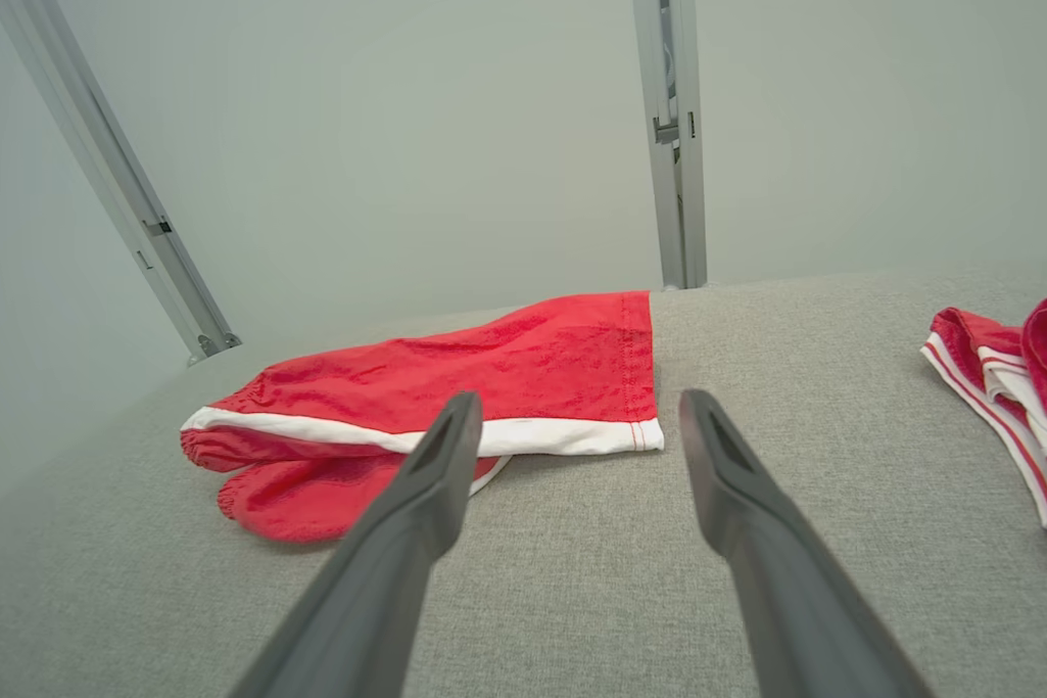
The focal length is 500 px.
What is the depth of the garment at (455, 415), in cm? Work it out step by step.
True size ≈ 28.8 cm
Edge pixels: (216, 470), (652, 370)
Apparent size = √((652 - 216)² + (470 - 370)²) = 447 px
Depth = focal length · true size / apparent size = 500 · 28.8 / 447 = 32.2 cm
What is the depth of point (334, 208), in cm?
92.3
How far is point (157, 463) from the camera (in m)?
0.406
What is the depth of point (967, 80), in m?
0.616
